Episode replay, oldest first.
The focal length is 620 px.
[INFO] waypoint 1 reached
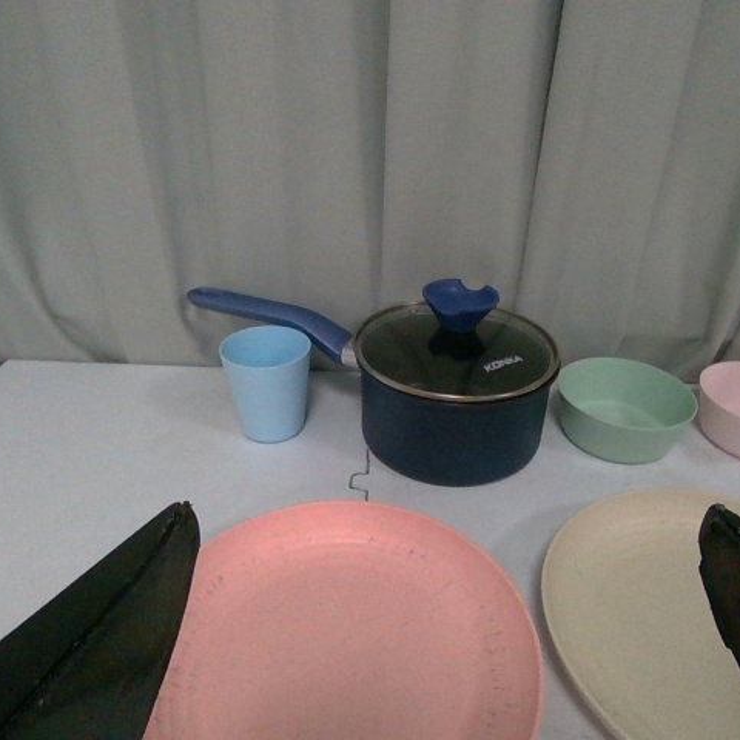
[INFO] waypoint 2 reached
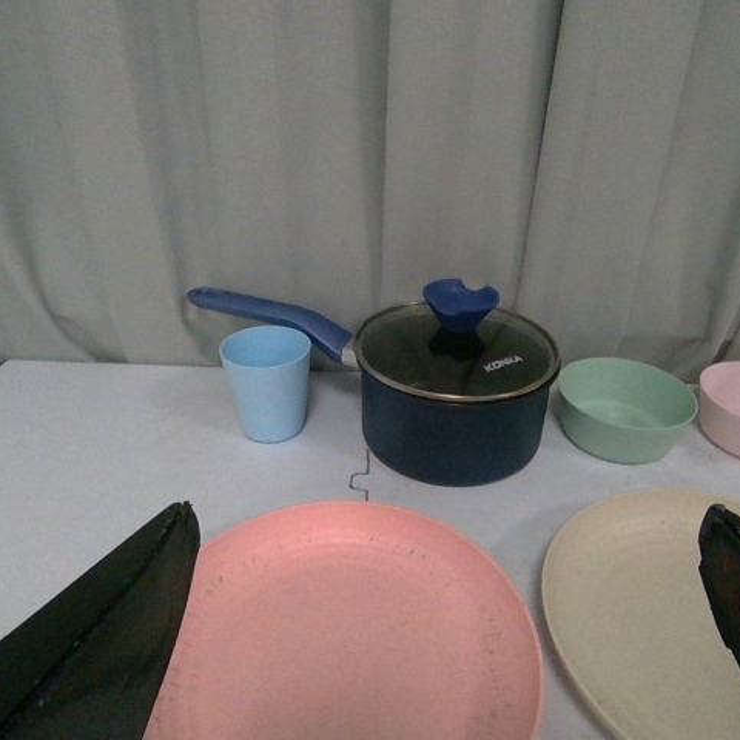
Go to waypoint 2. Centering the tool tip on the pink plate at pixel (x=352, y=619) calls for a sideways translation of 2.6 centimetres to the left.
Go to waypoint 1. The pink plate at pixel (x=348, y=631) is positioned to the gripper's left.
